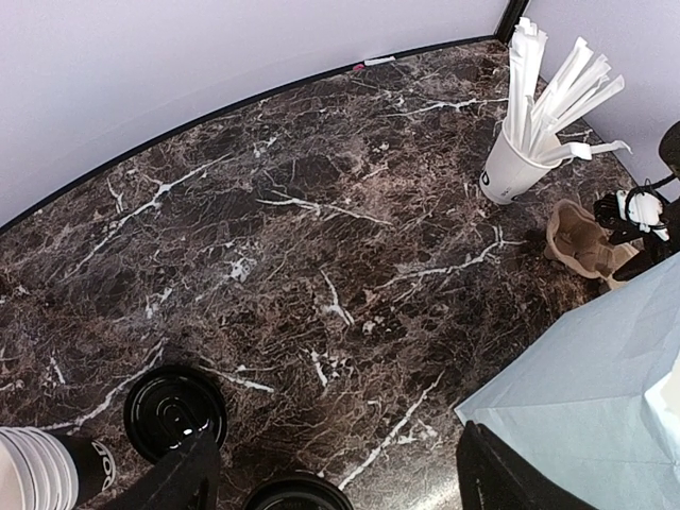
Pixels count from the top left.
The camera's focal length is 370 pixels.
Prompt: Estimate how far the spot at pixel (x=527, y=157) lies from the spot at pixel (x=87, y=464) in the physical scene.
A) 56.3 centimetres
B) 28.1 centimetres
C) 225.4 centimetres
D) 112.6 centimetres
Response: A)

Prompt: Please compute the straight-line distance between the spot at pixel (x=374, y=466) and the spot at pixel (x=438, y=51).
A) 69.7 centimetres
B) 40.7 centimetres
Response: A)

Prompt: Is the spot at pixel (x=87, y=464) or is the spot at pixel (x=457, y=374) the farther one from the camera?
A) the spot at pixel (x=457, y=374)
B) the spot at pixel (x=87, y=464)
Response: A)

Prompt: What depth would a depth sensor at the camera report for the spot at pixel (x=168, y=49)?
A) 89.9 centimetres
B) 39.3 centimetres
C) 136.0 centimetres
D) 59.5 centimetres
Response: B)

